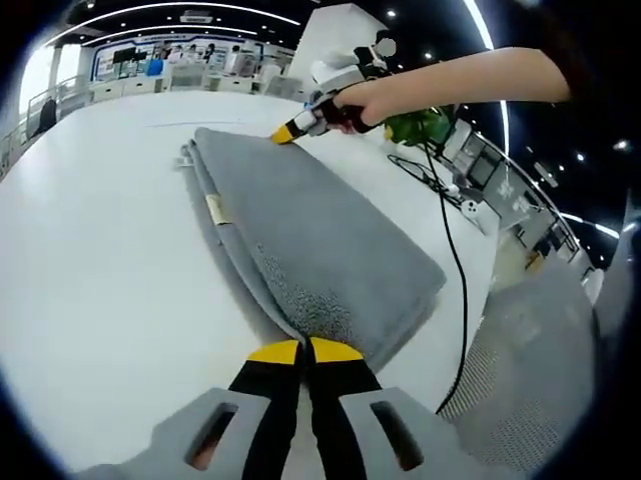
Operator: Estimate, in the real 3D scene, the distance from the point at <174, 159> to the point at <224, 74>. In inches, please. Answer in JSON.
Robot: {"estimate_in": 108.8}
Operator: How far is the point at <337, 135> from me, looking through this camera? In inches, please. Answer in JSON.
Robot: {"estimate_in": 23.5}
Operator: In this picture, how far from the camera is the point at <224, 74>? In inches, please. Answer in JSON.
Robot: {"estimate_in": 73.6}
